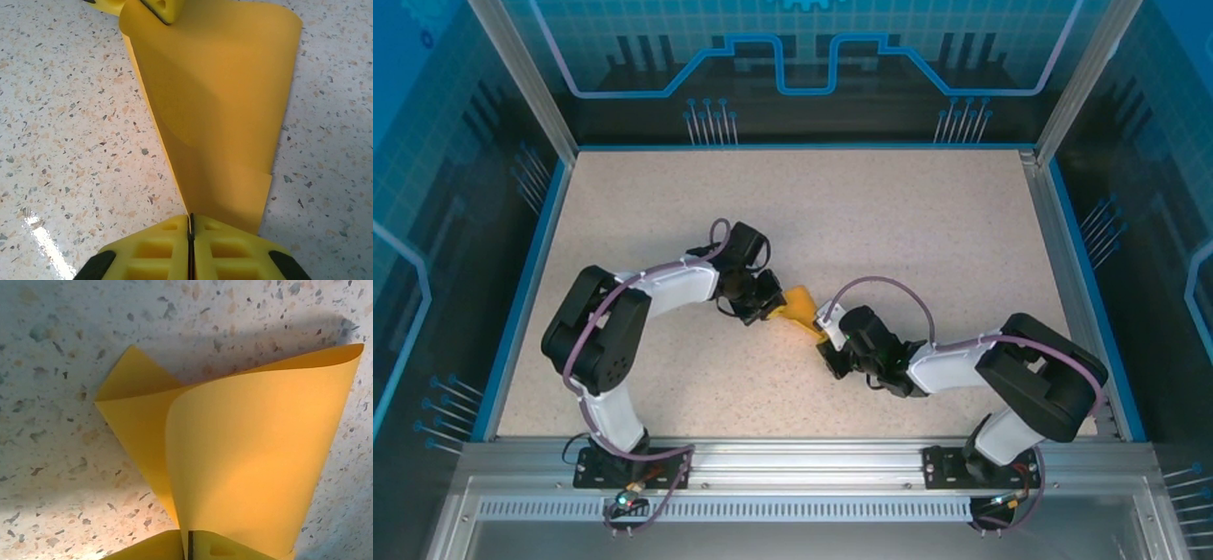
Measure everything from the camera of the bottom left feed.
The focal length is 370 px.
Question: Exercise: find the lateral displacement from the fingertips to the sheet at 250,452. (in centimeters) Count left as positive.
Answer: -2

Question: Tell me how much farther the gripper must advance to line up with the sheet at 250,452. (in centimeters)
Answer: 3

